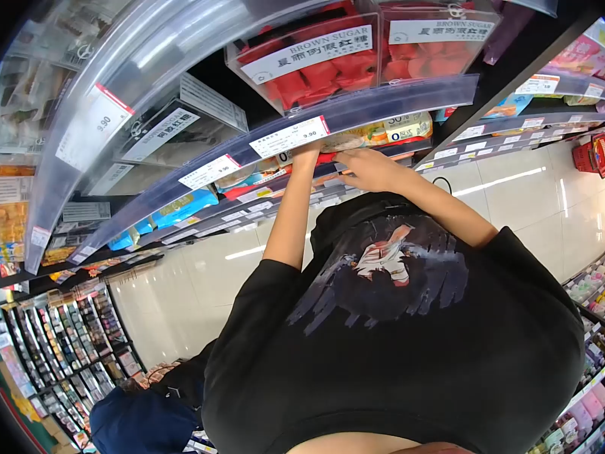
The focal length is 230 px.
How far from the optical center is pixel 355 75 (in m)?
0.19

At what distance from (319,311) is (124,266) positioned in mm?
1748

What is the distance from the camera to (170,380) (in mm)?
693

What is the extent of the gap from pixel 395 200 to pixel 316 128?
9.55 inches

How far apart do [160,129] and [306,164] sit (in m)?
0.27

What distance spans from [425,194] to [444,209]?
1.66 inches

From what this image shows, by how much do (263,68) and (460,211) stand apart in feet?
1.19

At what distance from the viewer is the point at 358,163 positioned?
0.42 metres

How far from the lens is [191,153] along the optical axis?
0.26 m

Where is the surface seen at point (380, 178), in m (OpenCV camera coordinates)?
(0.139, -0.088, 0.397)

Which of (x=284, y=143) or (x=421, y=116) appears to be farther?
(x=421, y=116)

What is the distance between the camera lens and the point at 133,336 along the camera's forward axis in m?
2.12

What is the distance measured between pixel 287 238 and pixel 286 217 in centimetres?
3.8

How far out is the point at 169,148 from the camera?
23.0 cm

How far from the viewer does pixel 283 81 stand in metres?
0.17

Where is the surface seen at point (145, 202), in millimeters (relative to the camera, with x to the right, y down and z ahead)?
(-278, -45, 342)

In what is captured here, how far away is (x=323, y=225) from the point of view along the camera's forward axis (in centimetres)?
52.5

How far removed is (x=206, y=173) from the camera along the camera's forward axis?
1.014 feet

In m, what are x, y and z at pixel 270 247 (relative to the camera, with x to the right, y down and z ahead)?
(-0.058, 0.037, 0.421)
